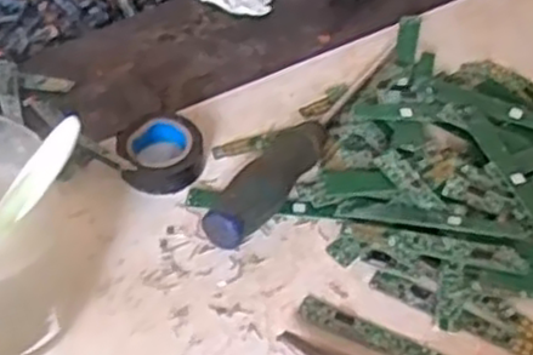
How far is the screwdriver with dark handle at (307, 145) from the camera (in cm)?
52.2
